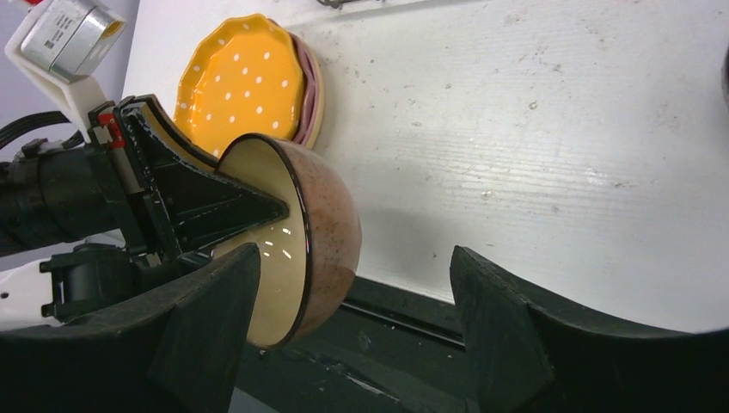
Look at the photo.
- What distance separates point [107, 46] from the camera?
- 19.9 cm
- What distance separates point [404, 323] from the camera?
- 34.6 cm
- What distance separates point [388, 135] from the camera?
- 37.4 cm
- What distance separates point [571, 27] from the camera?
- 29.6 cm
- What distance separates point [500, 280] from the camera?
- 10.4 cm
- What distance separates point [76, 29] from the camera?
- 18.1 cm
